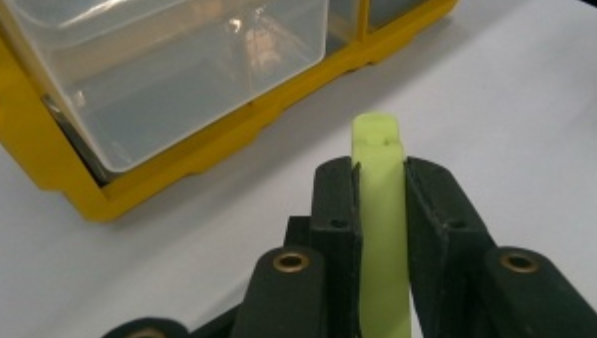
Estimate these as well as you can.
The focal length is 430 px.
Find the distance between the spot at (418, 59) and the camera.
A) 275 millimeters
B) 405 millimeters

B

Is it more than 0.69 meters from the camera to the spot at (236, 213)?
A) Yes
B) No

B

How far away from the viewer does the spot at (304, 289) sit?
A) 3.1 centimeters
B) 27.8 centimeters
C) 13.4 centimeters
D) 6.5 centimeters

D

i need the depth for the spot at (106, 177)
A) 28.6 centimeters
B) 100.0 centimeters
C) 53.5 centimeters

A

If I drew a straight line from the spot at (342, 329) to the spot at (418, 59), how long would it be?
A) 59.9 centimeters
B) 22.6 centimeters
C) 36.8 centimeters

C

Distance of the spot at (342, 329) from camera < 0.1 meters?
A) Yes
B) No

A

